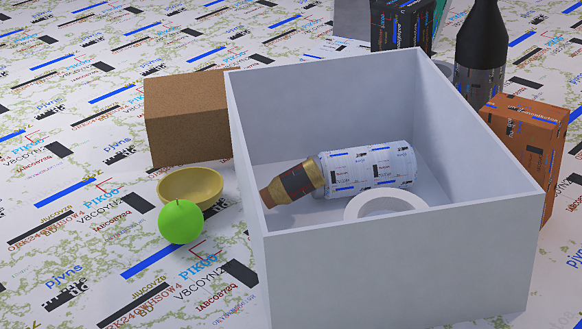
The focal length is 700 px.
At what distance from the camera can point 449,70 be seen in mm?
1283

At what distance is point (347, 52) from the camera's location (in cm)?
129.9

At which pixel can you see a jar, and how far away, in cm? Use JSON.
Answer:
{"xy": [366, 168], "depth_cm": 99.6}

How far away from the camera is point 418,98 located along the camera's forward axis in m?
1.092

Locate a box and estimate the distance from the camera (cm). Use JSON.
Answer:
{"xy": [187, 118], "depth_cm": 109.8}

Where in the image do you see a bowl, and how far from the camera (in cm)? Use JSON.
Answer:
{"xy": [191, 186], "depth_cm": 107.1}

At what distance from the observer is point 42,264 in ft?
3.110

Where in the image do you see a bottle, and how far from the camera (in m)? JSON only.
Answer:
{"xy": [293, 184], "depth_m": 0.952}

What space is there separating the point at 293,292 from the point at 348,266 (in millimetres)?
65

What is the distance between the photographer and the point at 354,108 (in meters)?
1.100

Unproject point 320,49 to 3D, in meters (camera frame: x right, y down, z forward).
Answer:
(0.056, -0.217, 1.319)

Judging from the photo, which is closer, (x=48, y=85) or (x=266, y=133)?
(x=266, y=133)

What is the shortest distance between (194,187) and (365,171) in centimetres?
26.4

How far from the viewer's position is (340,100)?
1.087 meters

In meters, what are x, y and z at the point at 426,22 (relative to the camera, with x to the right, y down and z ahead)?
(0.213, -0.222, 1.104)

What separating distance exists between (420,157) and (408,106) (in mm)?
84

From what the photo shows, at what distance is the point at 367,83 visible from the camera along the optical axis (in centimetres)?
108.1

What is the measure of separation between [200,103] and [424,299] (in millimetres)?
510

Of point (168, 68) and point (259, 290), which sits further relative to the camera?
point (168, 68)

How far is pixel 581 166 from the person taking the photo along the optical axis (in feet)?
3.525

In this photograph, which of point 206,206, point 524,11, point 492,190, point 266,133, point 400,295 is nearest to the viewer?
point 400,295
